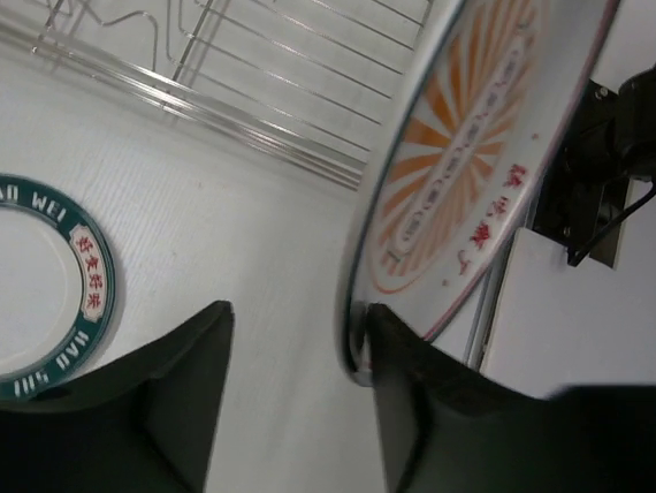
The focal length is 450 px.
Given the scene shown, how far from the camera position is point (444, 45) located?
9.8cm

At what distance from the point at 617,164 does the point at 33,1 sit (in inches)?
21.80

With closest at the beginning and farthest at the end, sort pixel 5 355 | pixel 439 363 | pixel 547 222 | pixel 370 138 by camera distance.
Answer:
1. pixel 439 363
2. pixel 5 355
3. pixel 370 138
4. pixel 547 222

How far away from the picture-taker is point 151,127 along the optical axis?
15.80 inches

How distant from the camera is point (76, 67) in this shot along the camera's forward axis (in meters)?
0.391

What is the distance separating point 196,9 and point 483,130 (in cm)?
35.8

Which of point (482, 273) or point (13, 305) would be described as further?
point (13, 305)

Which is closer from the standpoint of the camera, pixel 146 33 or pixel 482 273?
pixel 482 273

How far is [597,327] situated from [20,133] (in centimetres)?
59.6

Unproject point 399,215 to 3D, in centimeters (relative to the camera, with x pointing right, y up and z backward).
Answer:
(2.3, 1.0, -14.8)

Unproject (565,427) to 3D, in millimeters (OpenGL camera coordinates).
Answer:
(18, -14, -35)

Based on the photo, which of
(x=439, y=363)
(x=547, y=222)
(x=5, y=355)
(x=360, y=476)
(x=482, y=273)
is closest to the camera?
(x=439, y=363)

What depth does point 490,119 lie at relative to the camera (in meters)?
0.175

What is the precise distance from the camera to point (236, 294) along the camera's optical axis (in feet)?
1.315

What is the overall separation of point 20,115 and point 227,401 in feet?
0.983

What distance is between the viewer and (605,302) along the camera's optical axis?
50.3 cm

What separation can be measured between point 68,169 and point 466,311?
1.286 feet

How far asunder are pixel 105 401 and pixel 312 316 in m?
0.352

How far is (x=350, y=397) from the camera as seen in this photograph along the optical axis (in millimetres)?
415

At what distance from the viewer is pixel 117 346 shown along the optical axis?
0.369 meters

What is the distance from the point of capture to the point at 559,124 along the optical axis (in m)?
0.216

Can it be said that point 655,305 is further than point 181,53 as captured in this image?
Yes

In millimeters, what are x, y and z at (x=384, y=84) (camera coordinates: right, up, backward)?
(58, 165, -469)
